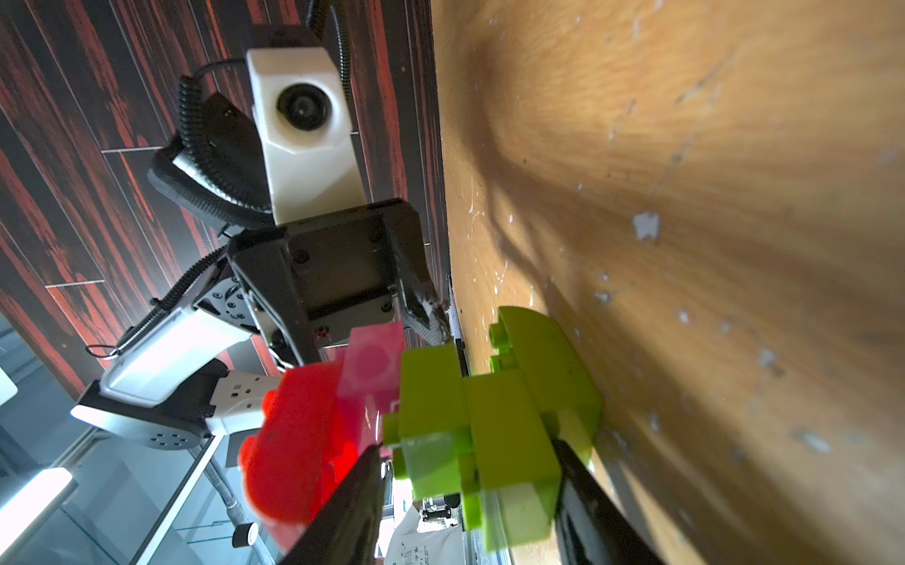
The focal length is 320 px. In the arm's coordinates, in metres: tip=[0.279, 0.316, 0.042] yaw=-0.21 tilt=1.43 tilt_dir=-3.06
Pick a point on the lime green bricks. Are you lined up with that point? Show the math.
Lime green bricks: at (469, 420)
Spot straight below the gripper: (584, 440)
Offset right in the image ≈ 0.000 m
Offset up in the image ≈ 0.021 m
Image right, in the arm's axes = (cos(yaw), sin(yaw)) = (cos(-0.21), sin(-0.21)) = (0.978, -0.208)
Image up, in the arm's axes = (-sin(yaw), cos(yaw)) = (0.208, 0.978)
Move = offset right × image right + offset up × image up = 0.000 × (0.978, -0.208) + 0.021 × (0.208, 0.978) = (0.004, 0.021) m
Target = tip + move = (0.279, 0.316) + (0.004, 0.021) = (0.283, 0.337) m
Distance to move = √(0.004² + 0.021²) = 0.021 m
Lined up (within 0.02 m)? 0.021 ≥ 0.02, so no
